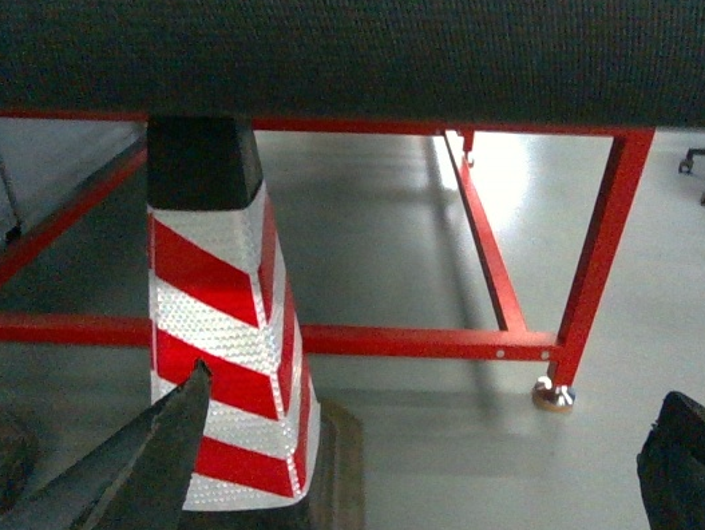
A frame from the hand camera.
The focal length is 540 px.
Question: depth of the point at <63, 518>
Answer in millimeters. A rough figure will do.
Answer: The z-distance from the camera to the point at <63, 518> is 66 millimetres.

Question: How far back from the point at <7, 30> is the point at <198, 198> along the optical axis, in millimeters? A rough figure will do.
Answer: The distance from the camera to the point at <198, 198> minus the distance to the point at <7, 30> comes out to 410 millimetres.

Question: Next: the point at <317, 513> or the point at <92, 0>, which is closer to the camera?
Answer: When the point at <317, 513> and the point at <92, 0> are compared by distance to the camera, the closer is the point at <92, 0>.

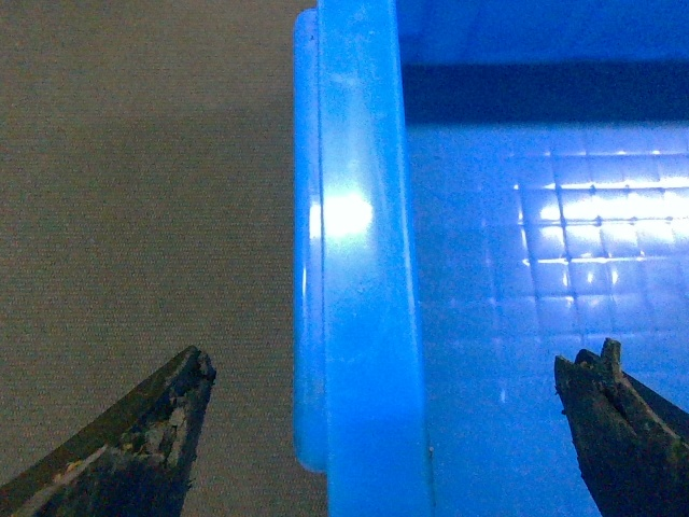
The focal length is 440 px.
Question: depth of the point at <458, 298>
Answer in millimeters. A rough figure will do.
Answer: The z-distance from the camera to the point at <458, 298> is 233 millimetres.

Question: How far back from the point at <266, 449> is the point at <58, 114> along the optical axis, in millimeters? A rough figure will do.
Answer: The distance from the camera to the point at <58, 114> minus the distance to the point at <266, 449> comes out to 53 millimetres.

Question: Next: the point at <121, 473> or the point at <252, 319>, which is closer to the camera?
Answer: When the point at <121, 473> and the point at <252, 319> are compared by distance to the camera, the closer is the point at <121, 473>.

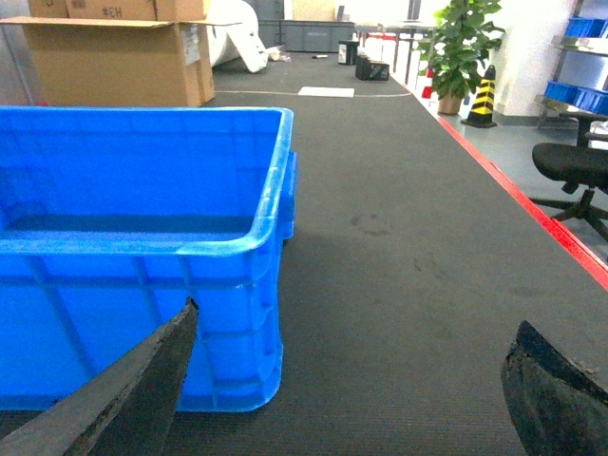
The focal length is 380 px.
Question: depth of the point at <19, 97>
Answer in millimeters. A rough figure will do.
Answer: The z-distance from the camera to the point at <19, 97> is 1159 millimetres.

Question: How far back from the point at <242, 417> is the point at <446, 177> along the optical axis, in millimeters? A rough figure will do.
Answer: The distance from the camera to the point at <446, 177> minus the distance to the point at <242, 417> comes out to 462 millimetres.

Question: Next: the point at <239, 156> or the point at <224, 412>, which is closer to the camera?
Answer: When the point at <239, 156> and the point at <224, 412> are compared by distance to the camera, the closer is the point at <224, 412>.

